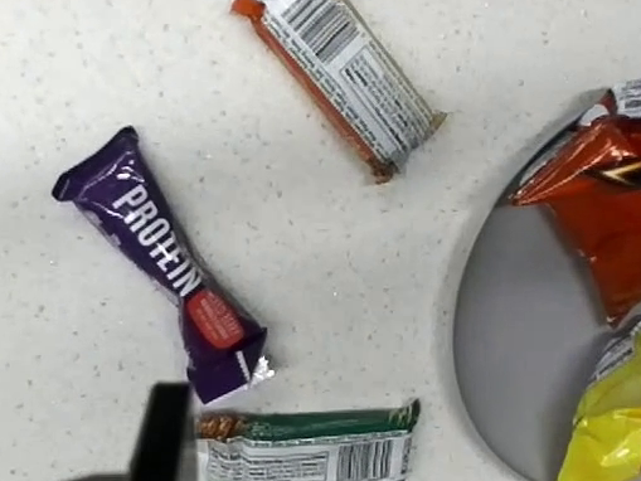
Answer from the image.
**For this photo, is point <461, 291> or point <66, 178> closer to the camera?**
point <66, 178>

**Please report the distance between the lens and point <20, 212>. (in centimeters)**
44.7 centimetres

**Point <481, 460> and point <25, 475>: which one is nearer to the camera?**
point <25, 475>

